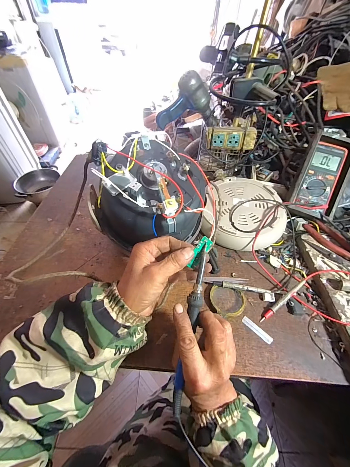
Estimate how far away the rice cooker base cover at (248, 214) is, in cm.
51.7
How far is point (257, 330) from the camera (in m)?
0.368
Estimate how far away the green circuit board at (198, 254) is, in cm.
29.6
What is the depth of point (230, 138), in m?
0.578
